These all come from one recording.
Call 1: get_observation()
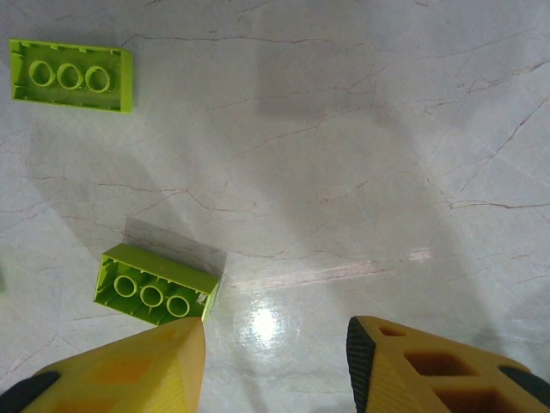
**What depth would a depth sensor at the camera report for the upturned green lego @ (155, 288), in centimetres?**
It's roughly 18.5 cm from the lens.

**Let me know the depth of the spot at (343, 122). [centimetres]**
The depth is 17.4 cm.

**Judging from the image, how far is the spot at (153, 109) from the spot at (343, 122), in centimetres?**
Estimated: 10.3 cm.

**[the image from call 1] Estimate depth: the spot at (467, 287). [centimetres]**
Somewhere near 18.5 cm.

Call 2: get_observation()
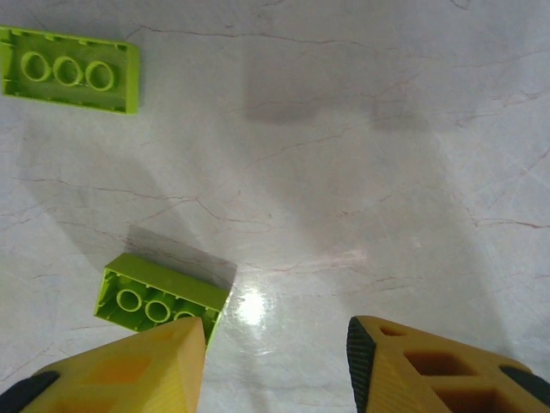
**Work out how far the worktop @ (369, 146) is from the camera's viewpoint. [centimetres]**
About 16.4 cm.

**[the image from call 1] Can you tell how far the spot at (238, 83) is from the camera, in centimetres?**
Its depth is about 17.7 cm.

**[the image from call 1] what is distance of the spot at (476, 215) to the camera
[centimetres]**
Roughly 17.6 cm from the viewpoint.

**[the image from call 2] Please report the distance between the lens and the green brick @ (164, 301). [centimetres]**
Estimated at 17.4 cm.

